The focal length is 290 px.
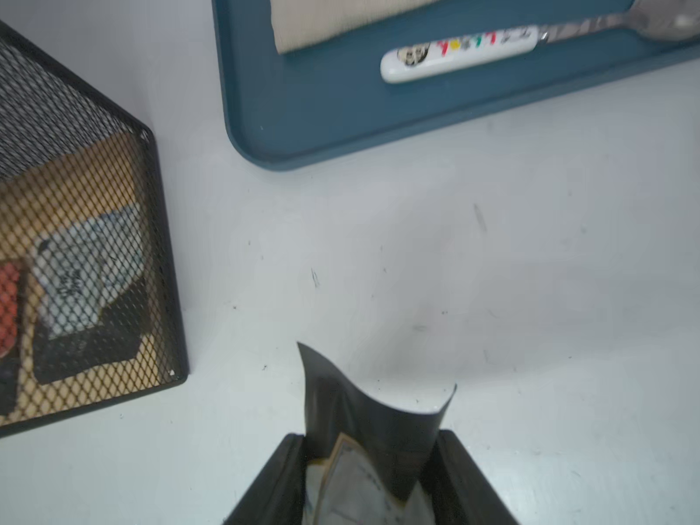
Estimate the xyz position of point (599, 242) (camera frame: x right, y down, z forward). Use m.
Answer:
(0.132, -0.010, 0.160)

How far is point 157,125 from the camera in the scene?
0.714 ft

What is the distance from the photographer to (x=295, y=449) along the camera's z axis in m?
0.083

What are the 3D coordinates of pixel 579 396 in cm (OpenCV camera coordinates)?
(11.5, 6.3, 14.9)

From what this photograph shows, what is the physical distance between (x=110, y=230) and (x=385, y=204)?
0.602 feet

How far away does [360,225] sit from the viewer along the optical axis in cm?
18.0

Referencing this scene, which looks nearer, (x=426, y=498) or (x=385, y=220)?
(x=426, y=498)

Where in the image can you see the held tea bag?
[372,422]

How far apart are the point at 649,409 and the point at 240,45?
0.315 metres

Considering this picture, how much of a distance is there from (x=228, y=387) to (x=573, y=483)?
0.619 ft

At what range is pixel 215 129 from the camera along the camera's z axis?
0.211 m

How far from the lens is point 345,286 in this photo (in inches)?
6.94

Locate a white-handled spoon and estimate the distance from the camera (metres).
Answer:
(458,54), 0.172 metres

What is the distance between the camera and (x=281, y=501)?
6.9cm

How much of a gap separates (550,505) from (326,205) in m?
0.188

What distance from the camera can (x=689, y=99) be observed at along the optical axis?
0.164 m

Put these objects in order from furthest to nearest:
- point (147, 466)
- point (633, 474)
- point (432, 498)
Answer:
point (147, 466)
point (633, 474)
point (432, 498)

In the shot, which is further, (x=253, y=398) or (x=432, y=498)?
(x=253, y=398)

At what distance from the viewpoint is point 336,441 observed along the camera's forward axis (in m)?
0.075
